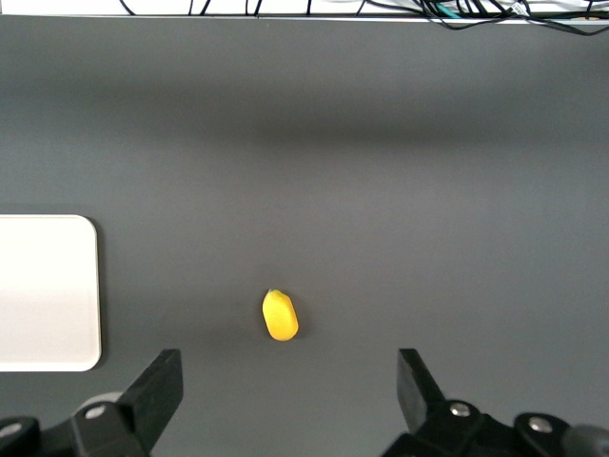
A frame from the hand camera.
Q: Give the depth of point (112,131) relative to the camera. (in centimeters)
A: Looks like 59.3 centimeters.
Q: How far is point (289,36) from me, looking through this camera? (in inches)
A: 23.2 inches.
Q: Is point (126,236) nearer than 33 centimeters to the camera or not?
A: No
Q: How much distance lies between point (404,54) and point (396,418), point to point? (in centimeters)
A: Approximately 60.6 centimeters.
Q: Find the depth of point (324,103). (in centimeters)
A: Estimated at 59.2 centimeters.
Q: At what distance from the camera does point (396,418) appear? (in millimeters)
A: The camera is 662 millimeters from point (396,418).
